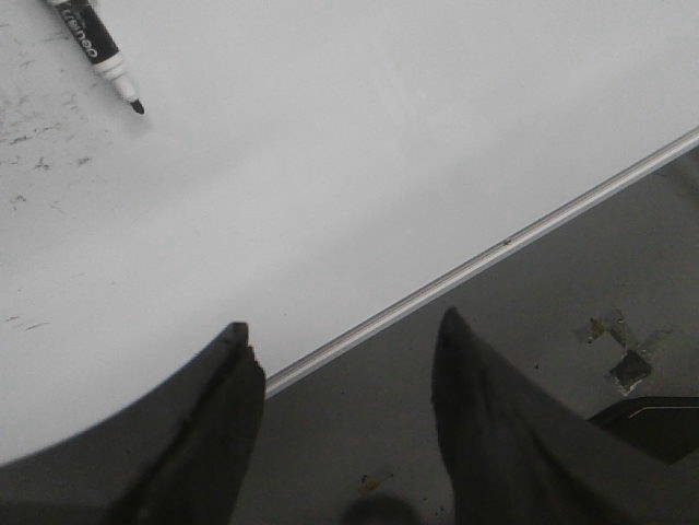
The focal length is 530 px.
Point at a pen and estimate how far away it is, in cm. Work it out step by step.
Pixel: (110, 66)
Endpoints: (89, 61), (114, 43)
Size in pixels = √((114 − 89)² + (61 − 43)²) = 31 px
Actual size ≈ 1.4 cm
Depth = focal length × actual size / size in pixels = 530 × 1.4 / 31 = 23.9 cm
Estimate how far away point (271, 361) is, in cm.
41.3
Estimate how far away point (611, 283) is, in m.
1.090
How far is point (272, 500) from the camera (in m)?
1.061
